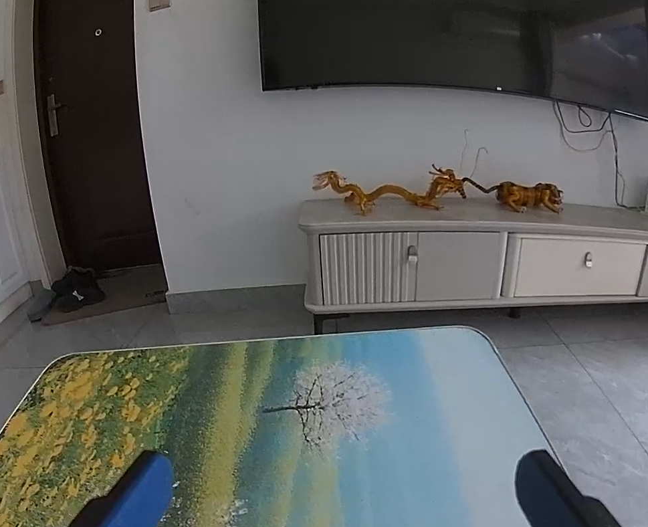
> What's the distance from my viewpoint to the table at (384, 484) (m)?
The table at (384, 484) sits 0.281m from the camera.
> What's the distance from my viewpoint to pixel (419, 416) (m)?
Pixel (419, 416) sits 0.350m from the camera.
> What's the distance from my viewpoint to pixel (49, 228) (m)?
Pixel (49, 228) sits 2.081m from the camera.
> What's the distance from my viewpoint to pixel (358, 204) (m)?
Pixel (358, 204) sits 1.314m from the camera.
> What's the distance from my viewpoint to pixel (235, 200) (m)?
Pixel (235, 200) sits 1.482m from the camera.
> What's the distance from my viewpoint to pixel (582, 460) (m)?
Pixel (582, 460) sits 0.761m from the camera.
